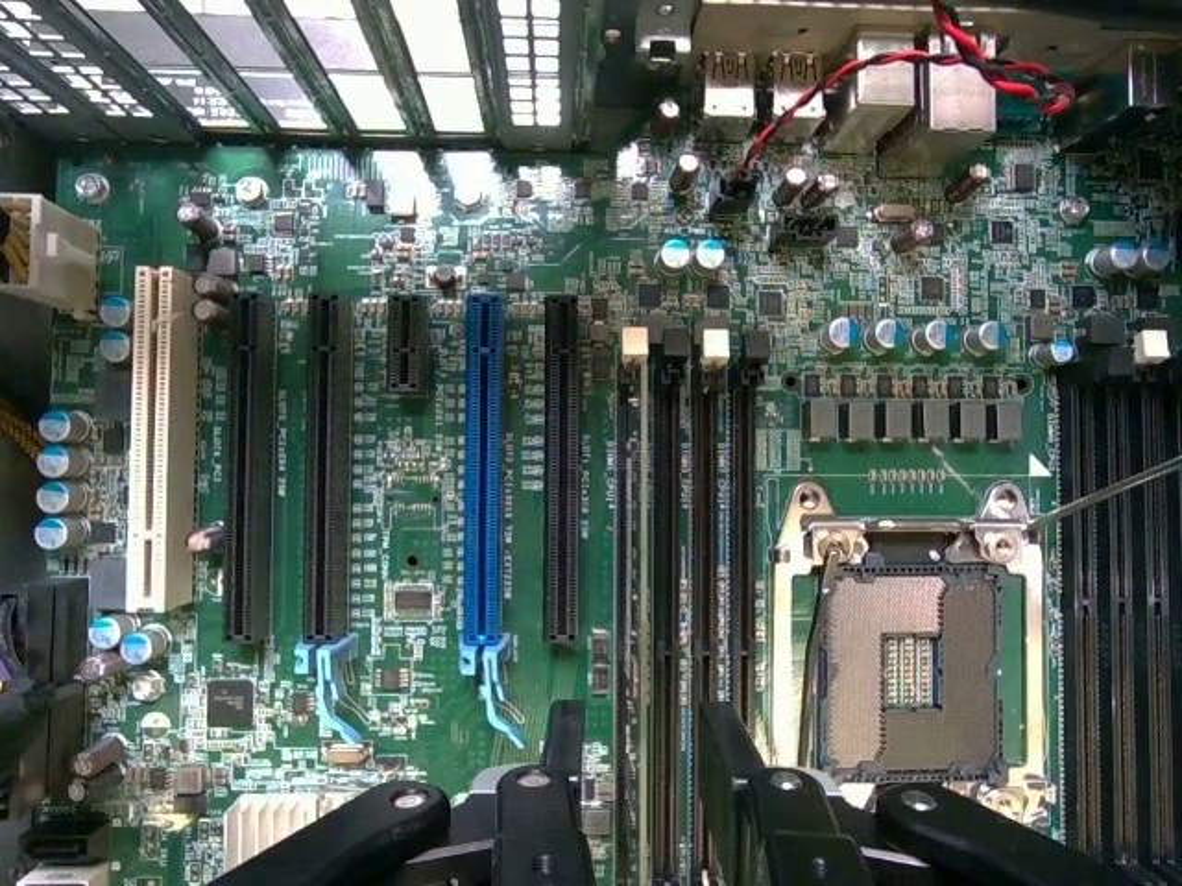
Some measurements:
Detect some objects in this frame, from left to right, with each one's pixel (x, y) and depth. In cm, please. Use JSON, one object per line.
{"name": "cylindrical capacitor", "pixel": [54, 425], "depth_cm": 18.3}
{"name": "cylindrical capacitor", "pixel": [56, 462], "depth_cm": 18.2}
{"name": "cylindrical capacitor", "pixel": [56, 497], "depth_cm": 18.2}
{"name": "cylindrical capacitor", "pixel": [106, 632], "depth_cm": 18.2}
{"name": "cylindrical capacitor", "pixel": [109, 750], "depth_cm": 18.4}
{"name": "cylindrical capacitor", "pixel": [148, 643], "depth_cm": 18.3}
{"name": "cylindrical capacitor", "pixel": [204, 226], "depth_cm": 18.9}
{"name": "black expansion slot", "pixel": [250, 438], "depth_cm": 18.7}
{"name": "black expansion slot", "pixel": [329, 344], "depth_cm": 18.9}
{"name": "black expansion slot", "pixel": [562, 359], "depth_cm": 19.4}
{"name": "cylindrical capacitor", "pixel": [675, 255], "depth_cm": 19.2}
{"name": "cylindrical capacitor", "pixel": [687, 167], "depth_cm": 18.9}
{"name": "cylindrical capacitor", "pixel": [795, 179], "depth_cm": 19.0}
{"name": "cylindrical capacitor", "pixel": [820, 189], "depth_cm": 19.1}
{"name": "cylindrical capacitor", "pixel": [839, 336], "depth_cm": 19.4}
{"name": "cylindrical capacitor", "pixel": [881, 336], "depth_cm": 19.5}
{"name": "cylindrical capacitor", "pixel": [918, 233], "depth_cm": 19.2}
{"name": "cylindrical capacitor", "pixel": [974, 178], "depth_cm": 19.2}
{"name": "cylindrical capacitor", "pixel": [985, 338], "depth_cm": 19.6}
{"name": "cylindrical capacitor", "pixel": [1103, 263], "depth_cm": 20.0}

